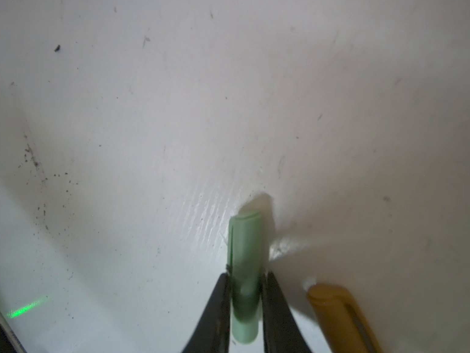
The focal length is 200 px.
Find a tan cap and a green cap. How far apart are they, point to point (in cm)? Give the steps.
Tan cap: at (335, 313), depth ~ 7.8 cm
Green cap: at (245, 243), depth ~ 9.0 cm
Difference in the image plane ~ 4.0 cm
Depth difference = 9.0 - 7.8 = 1.2 cm
Distance = sqrt(difference in the image plane**2 + depth difference**2) = sqrt(4.0**2 + 1.2**2) = 4.2 cm
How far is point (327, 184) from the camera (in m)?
0.079
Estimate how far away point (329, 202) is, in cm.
8.0
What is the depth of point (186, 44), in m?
0.094
